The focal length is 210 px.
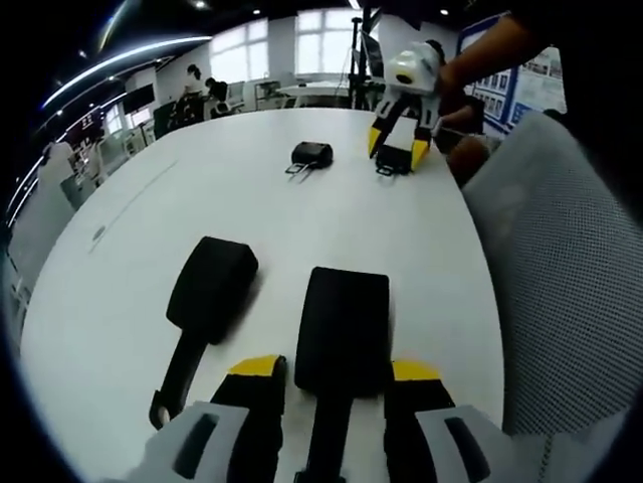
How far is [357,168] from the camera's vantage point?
274 mm

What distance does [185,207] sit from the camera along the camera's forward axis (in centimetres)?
22.2

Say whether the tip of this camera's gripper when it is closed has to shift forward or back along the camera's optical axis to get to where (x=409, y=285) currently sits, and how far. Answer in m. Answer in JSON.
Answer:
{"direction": "forward", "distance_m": 0.044}

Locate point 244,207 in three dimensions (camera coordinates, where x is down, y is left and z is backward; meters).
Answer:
(-0.052, 0.095, -0.218)

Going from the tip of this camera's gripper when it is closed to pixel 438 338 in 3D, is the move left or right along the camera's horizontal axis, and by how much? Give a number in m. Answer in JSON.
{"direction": "right", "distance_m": 0.075}

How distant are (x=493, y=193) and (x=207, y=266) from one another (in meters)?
0.323

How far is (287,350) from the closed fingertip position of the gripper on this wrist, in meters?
0.033

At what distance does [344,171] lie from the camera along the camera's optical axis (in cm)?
26.8

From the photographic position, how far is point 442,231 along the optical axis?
0.652 ft

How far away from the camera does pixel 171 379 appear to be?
0.097 metres

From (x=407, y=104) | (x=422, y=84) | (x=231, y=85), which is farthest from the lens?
(x=231, y=85)

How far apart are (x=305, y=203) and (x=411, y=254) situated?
4.68 inches

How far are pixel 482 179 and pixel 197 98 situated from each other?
10.451 ft

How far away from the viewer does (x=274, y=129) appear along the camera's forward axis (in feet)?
1.348

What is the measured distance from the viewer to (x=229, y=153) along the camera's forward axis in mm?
325

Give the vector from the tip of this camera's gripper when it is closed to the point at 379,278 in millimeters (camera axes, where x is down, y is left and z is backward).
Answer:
(-45, -24, -1)

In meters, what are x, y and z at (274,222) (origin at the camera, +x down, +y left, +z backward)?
(-0.031, 0.054, -0.201)

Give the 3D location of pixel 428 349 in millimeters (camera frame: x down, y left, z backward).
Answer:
(66, -68, -126)

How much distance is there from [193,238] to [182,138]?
55.8 centimetres

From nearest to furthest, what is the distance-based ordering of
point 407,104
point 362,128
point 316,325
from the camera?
point 316,325 → point 407,104 → point 362,128

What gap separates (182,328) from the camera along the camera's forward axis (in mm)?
113

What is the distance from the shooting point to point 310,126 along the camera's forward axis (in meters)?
0.414

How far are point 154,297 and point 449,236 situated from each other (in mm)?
295

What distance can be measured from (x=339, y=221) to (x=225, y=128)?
51.4 centimetres

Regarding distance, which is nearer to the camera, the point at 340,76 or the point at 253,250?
the point at 253,250

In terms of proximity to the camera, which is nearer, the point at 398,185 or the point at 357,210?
the point at 357,210
